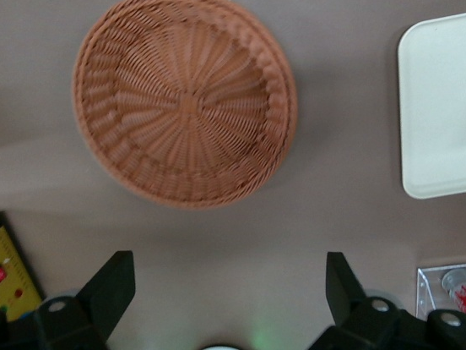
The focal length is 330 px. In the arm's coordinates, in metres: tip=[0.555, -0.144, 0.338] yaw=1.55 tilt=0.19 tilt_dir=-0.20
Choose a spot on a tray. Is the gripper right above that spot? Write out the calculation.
Tray: at (457, 113)
Where the gripper would land: (254, 110)
Error right in the image ~ 0.296 m
Error up in the image ~ -0.008 m
Image right, in the arm's axes = (cos(yaw), sin(yaw)) = (cos(1.55), sin(1.55)) = (0.021, 1.000)
Image up, in the arm's axes = (-sin(yaw), cos(yaw)) = (-1.000, 0.021)
Move = error right * image right + error up * image up = 0.296 * (0.021, 1.000) + (-0.008) * (-1.000, 0.021) = (0.014, 0.296) m
Target = tip + move = (0.555, -0.144) + (0.014, 0.296) = (0.569, 0.152) m
Distance to move = sqrt(0.014**2 + 0.296**2) = 0.296 m
Lined up (within 0.02 m)? 0.296 >= 0.02, so no
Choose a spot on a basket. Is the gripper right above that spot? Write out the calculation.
Basket: at (185, 96)
Where the gripper would land: (254, 110)
Error right in the image ~ -0.098 m
Error up in the image ~ 0.020 m
Image right, in the arm's axes = (cos(yaw), sin(yaw)) = (cos(1.55), sin(1.55)) = (0.021, 1.000)
Image up, in the arm's axes = (-sin(yaw), cos(yaw)) = (-1.000, 0.021)
Move = error right * image right + error up * image up = -0.098 * (0.021, 1.000) + 0.020 * (-1.000, 0.021) = (-0.022, -0.098) m
Target = tip + move = (0.555, -0.144) + (-0.022, -0.098) = (0.533, -0.242) m
Distance to move = sqrt((-0.022)**2 + (-0.098)**2) = 0.100 m
Lined up (within 0.02 m)? 0.100 >= 0.02, so no
